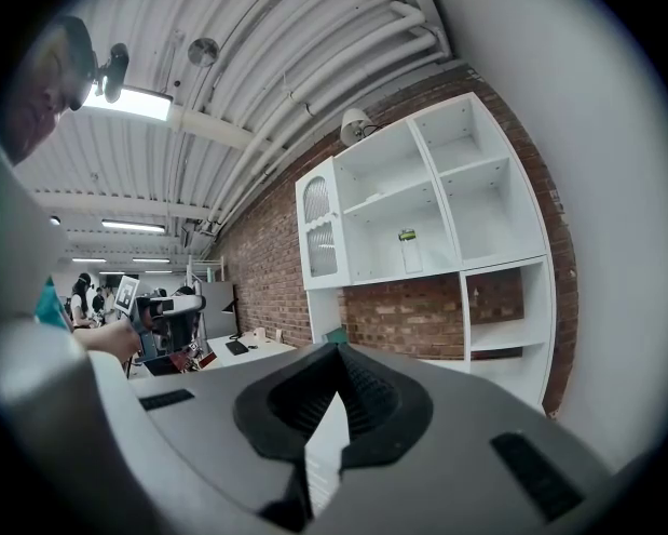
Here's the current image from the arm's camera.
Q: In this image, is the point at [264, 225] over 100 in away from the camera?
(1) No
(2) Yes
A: (1)
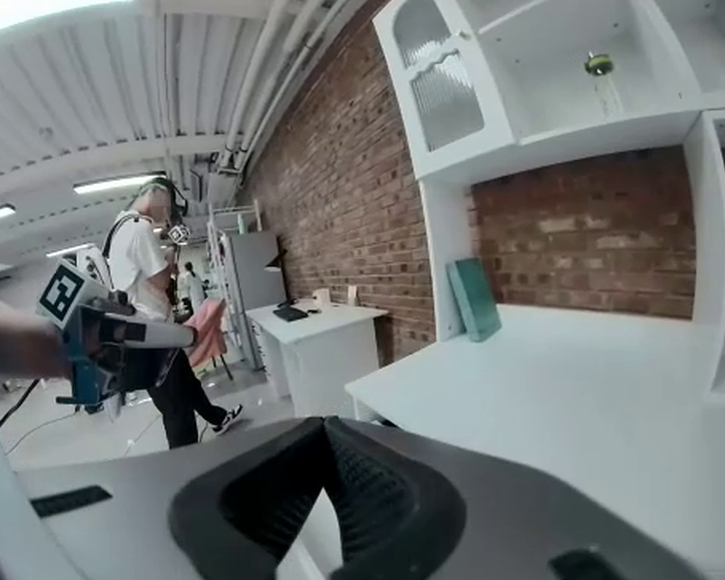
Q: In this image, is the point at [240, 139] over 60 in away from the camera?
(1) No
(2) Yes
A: (2)
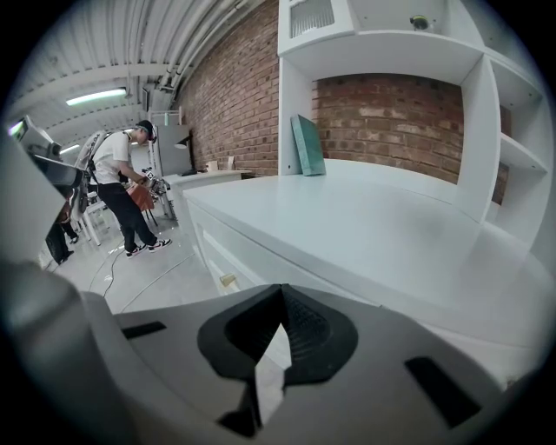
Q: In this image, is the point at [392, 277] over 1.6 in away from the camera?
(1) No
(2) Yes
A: (2)
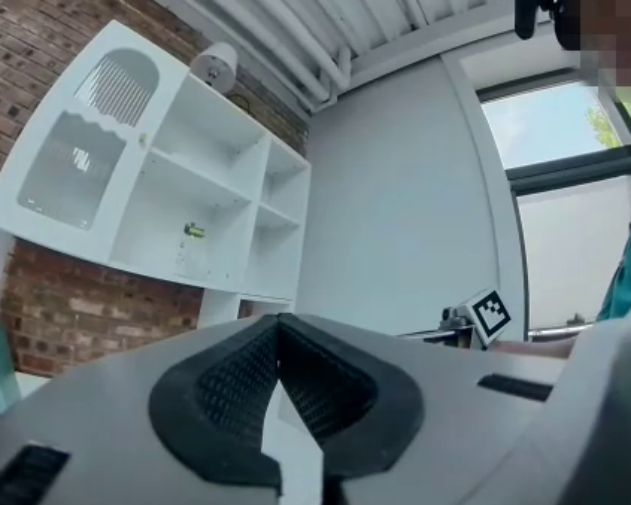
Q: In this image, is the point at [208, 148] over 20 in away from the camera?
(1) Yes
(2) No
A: (1)
